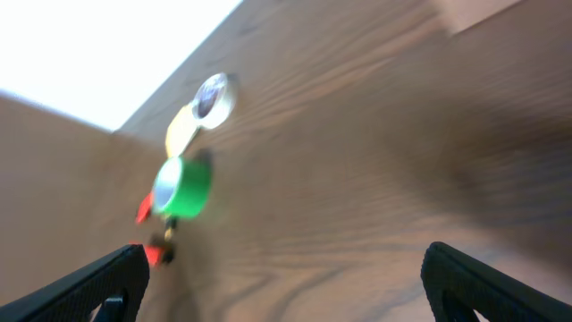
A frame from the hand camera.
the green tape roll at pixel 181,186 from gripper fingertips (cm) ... 34.4
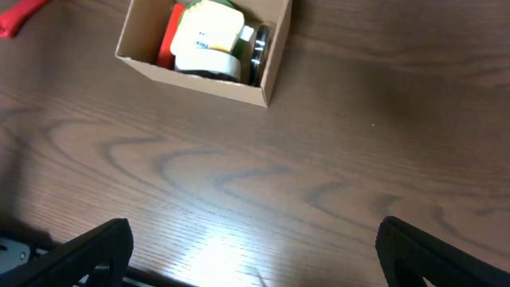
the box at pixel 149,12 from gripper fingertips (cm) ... 35.9
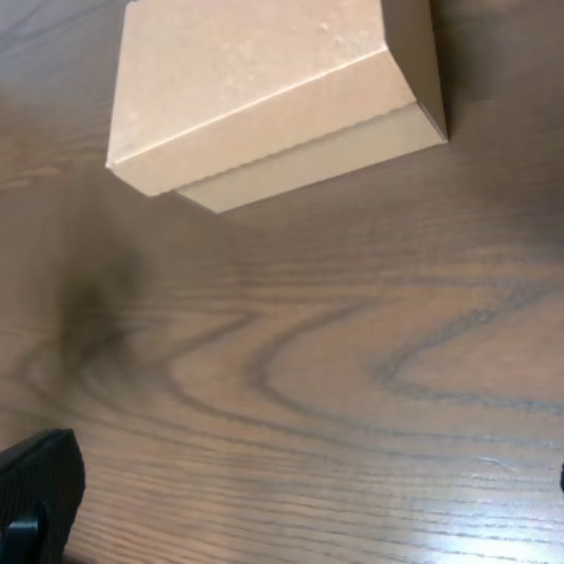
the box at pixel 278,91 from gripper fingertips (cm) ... 21.0
